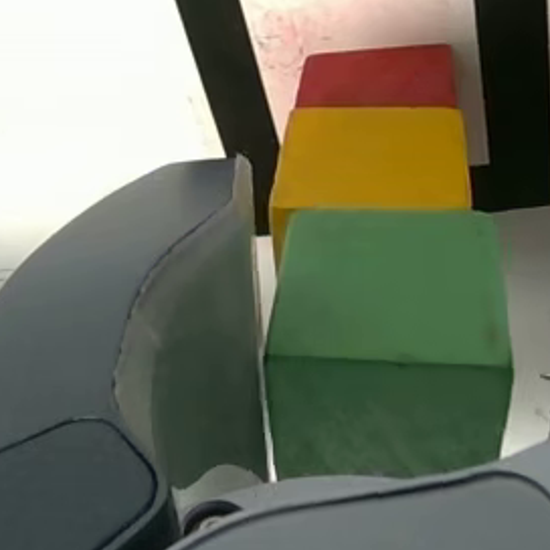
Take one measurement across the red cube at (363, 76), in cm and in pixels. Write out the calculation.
Actual span ≈ 4.1 cm
Endpoints: (300, 76), (453, 76)
Span in pixels = 453 - 300 = 153 px
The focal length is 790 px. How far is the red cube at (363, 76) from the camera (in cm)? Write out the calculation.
Depth = focal length * actual span / span in pixels = 790 * 4.1 / 153 = 21.2 cm
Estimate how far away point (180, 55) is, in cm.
23.1
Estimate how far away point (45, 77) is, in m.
0.244
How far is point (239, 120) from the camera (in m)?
0.242
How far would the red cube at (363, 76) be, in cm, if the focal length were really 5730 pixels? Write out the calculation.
Depth = focal length * actual span / span in pixels = 5730 * 4.1 / 153 = 153.5 cm
